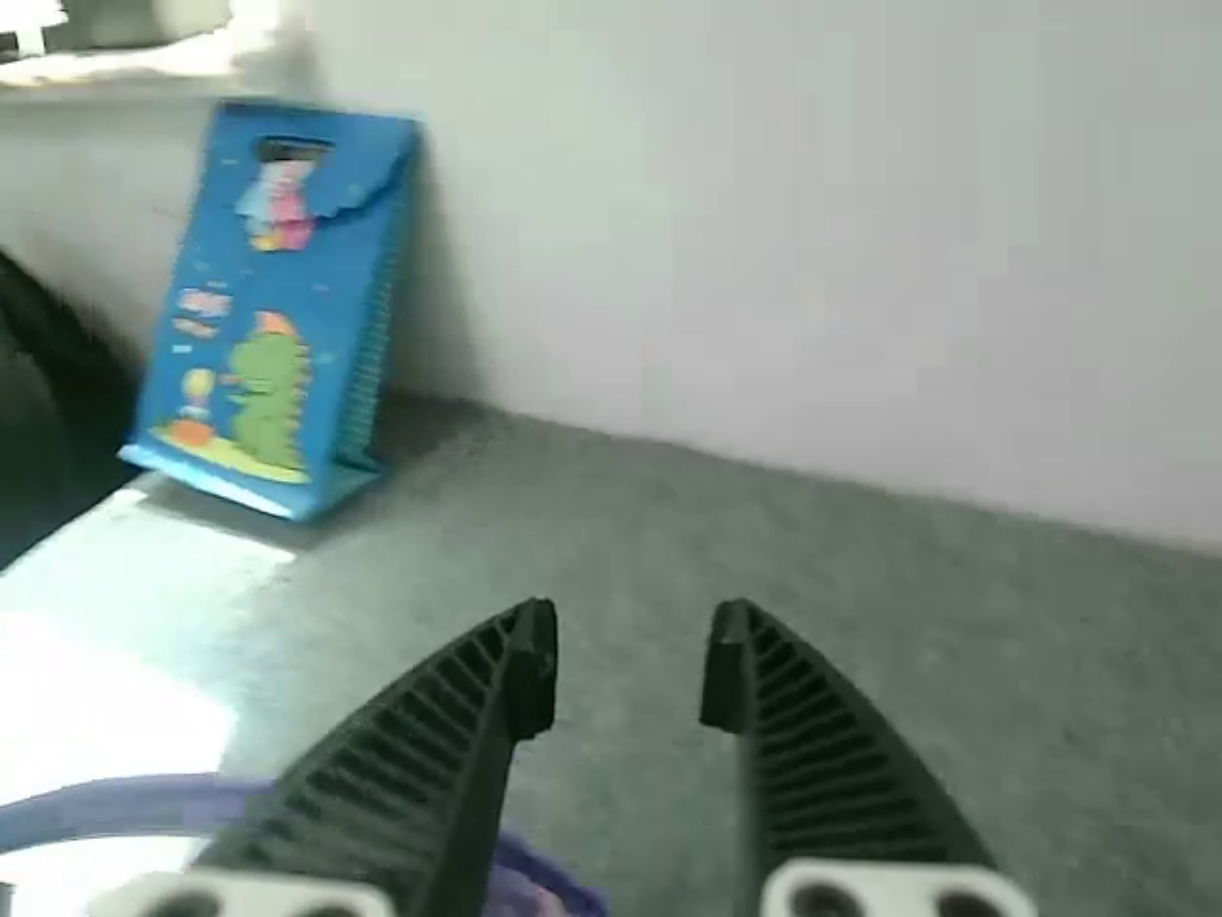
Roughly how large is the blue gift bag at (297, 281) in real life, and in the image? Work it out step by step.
Physical span: about 26.8 cm
Edges: (238, 503), (343, 112)
Span in pixels = sqrt((343 - 238)^2 + (503 - 112)^2) = 405 px
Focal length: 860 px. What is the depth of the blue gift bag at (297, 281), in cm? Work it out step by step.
Depth = focal length * physical span / span in pixels = 860 * 26.8 / 405 = 56.9 cm
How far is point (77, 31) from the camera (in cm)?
58.6
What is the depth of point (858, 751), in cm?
9.4
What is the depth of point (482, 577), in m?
0.499
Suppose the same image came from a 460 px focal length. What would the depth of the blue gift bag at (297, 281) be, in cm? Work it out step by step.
Depth = focal length * physical span / span in pixels = 460 * 26.8 / 405 = 30.4 cm
